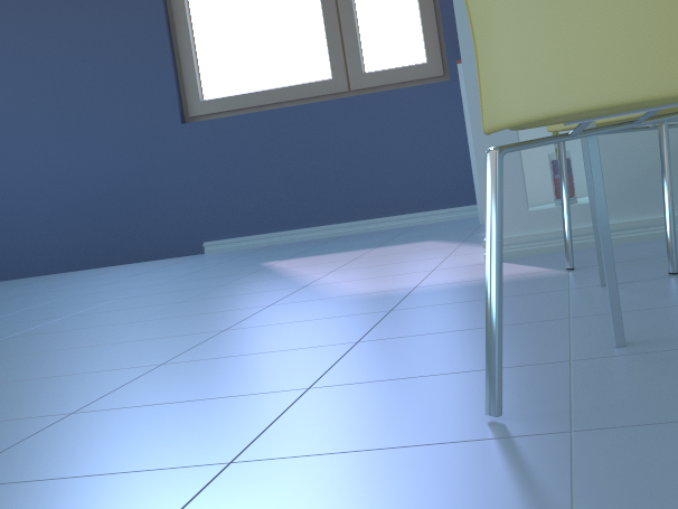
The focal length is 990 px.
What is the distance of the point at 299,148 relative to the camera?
5.25 metres

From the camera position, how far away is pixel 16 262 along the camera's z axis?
5.69 metres

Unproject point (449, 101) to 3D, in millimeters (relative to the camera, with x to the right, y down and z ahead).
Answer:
(565, -785, 5041)

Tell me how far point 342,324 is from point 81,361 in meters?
0.56

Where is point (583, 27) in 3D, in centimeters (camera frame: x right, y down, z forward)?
(24, -22, 96)

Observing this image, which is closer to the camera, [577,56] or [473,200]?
[577,56]

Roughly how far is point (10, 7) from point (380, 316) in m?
4.18

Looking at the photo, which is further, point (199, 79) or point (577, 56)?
point (199, 79)

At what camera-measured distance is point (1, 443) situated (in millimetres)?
1449

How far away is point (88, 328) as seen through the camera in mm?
2725

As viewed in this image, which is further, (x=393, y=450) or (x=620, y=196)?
(x=620, y=196)

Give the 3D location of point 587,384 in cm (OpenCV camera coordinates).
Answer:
(32, 16, 125)

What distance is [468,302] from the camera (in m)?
2.12

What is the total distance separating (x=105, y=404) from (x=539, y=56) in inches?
37.3

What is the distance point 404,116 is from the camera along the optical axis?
510 centimetres

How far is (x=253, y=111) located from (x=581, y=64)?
4.48 m

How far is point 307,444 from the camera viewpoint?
3.87 feet

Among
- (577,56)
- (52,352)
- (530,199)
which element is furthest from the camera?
(530,199)

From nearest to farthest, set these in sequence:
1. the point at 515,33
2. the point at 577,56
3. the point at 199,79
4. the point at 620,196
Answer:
the point at 577,56
the point at 515,33
the point at 620,196
the point at 199,79

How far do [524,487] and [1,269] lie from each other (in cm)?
524

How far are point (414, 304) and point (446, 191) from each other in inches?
116

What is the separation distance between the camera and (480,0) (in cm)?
110

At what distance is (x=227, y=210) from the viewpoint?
5.38 m
